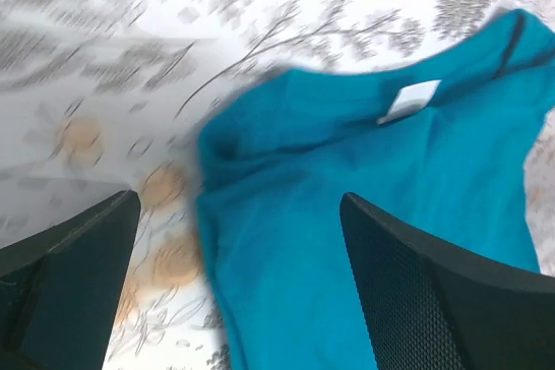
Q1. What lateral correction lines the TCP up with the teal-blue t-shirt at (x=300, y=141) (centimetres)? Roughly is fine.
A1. Right 3 cm

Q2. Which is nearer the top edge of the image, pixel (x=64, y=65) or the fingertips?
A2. Pixel (x=64, y=65)

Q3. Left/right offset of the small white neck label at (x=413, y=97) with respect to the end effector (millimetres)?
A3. Right 88 mm

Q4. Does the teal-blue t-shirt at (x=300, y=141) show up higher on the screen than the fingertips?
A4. Yes

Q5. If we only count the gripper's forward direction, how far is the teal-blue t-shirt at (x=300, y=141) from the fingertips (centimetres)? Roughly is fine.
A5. ~3 cm

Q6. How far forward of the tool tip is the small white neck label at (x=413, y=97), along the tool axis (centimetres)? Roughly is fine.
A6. ~7 cm

